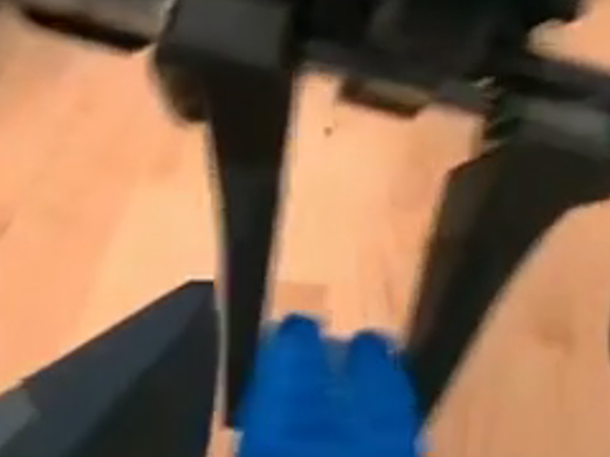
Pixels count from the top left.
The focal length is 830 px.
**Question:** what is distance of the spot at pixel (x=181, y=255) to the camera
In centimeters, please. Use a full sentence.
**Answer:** Relative to the camera, the spot at pixel (x=181, y=255) sits at a depth of 34 cm.

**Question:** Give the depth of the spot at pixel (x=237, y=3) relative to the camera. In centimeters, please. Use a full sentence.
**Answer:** In camera coordinates, the spot at pixel (x=237, y=3) has a depth of 17 cm.

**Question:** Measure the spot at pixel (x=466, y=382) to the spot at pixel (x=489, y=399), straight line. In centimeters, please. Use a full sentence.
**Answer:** The distance from the spot at pixel (x=466, y=382) to the spot at pixel (x=489, y=399) is 1 cm.

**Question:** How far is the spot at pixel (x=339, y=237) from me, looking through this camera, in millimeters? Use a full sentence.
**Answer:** The spot at pixel (x=339, y=237) sits 343 mm from the camera.

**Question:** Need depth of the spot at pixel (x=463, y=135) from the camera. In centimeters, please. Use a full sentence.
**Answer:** Measured from the camera, the spot at pixel (x=463, y=135) is 38 cm away.

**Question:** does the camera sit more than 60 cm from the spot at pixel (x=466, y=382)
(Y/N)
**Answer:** N

